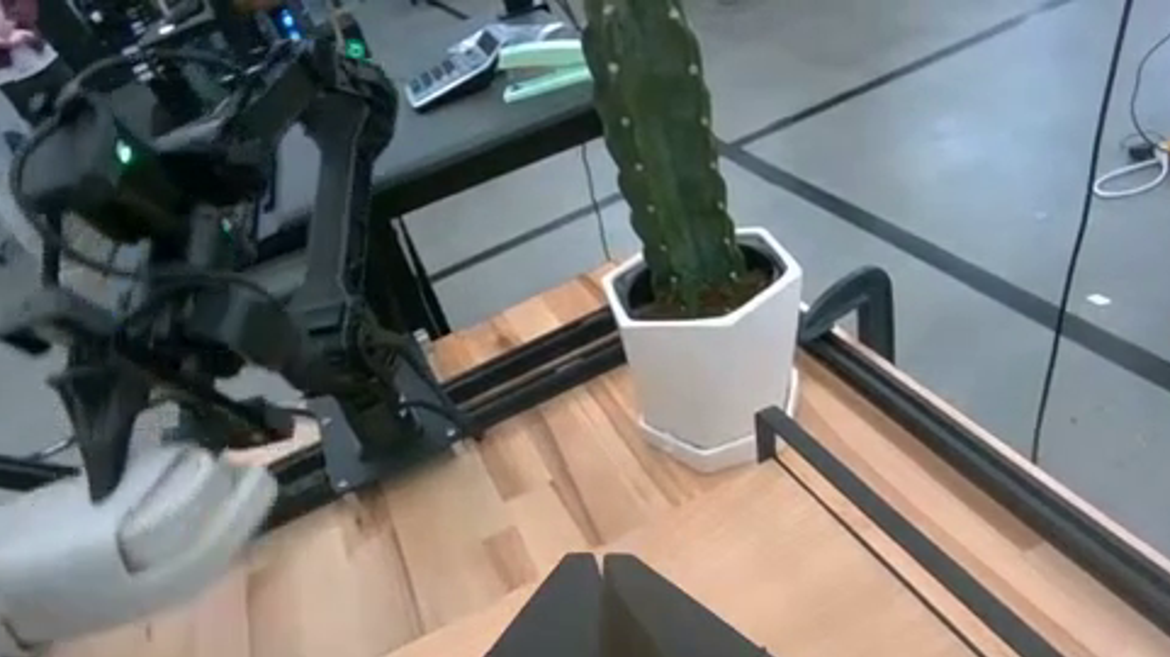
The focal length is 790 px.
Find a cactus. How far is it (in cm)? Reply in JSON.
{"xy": [640, 40], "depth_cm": 44.7}
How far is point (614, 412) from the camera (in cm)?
70.7
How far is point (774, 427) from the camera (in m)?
0.391
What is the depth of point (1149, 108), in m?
2.414
